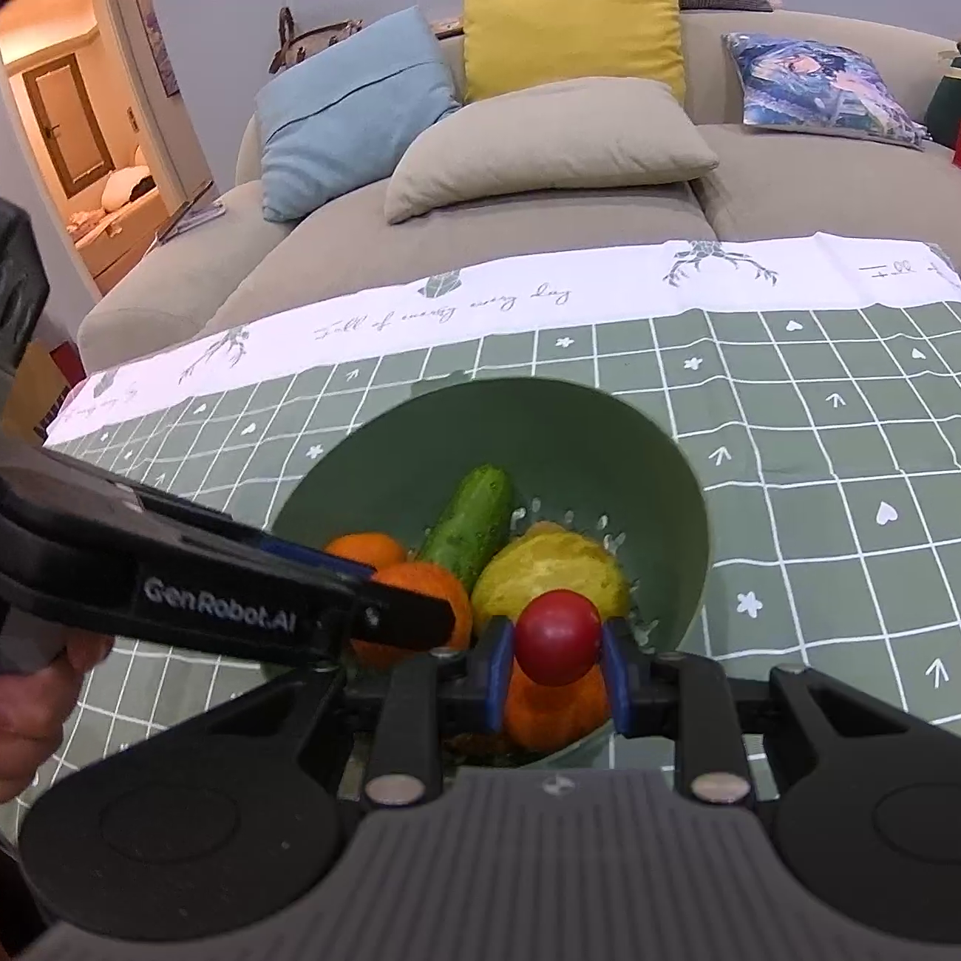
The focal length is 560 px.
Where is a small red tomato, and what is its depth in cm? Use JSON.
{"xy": [557, 628], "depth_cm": 14.1}
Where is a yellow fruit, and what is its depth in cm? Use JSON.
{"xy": [528, 568], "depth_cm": 22.5}
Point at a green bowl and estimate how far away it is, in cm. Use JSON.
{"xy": [590, 465], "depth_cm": 28.4}
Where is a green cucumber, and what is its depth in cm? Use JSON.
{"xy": [471, 531], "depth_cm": 26.2}
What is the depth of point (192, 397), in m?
0.504
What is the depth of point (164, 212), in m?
2.662
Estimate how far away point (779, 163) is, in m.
0.660
